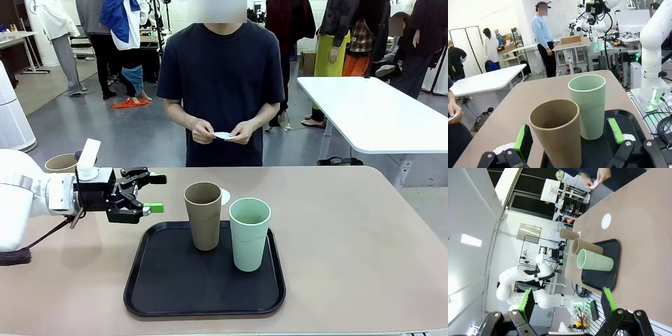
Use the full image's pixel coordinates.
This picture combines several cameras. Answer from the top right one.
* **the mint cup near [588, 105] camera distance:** 1.0 feet
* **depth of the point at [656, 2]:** 9.2 feet
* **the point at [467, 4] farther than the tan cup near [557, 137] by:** 11.9 feet
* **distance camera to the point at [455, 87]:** 4.2 feet
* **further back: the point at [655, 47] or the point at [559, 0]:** The point at [559, 0]
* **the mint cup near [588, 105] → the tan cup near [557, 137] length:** 0.4 feet
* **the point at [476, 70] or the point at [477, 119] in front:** The point at [477, 119]
